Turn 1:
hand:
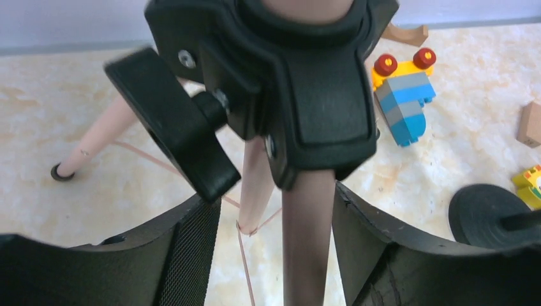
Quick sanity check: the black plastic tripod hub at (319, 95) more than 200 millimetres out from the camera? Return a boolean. False
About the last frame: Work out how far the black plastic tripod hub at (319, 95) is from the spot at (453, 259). It's about 47 millimetres.
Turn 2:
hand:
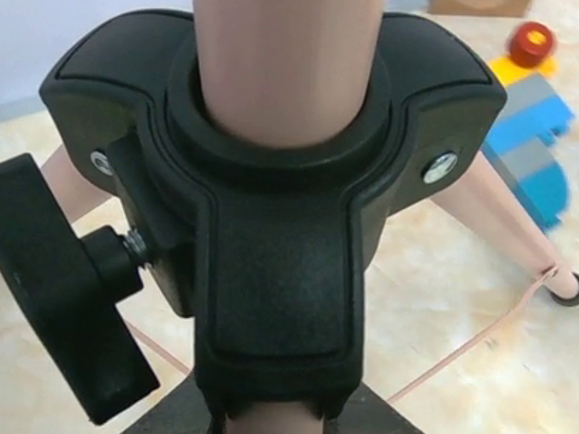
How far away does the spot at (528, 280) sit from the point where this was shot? Roughly 368 millimetres from the viewpoint.
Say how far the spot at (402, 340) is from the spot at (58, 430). Straight line: 192 millimetres.
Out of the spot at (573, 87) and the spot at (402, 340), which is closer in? The spot at (402, 340) is in front.
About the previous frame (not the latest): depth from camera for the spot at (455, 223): Somewhere near 323 millimetres.
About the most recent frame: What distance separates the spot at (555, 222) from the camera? Looks like 384 millimetres.
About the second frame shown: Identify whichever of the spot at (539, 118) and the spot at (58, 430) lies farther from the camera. That would be the spot at (539, 118).
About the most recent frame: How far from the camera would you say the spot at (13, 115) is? Roughly 425 millimetres from the viewpoint.
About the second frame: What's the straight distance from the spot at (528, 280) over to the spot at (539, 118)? I'd say 101 millimetres.
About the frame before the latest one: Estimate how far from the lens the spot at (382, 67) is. Roughly 351 millimetres from the viewpoint.
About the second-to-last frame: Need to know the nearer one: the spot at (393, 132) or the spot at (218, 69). Closer: the spot at (218, 69)
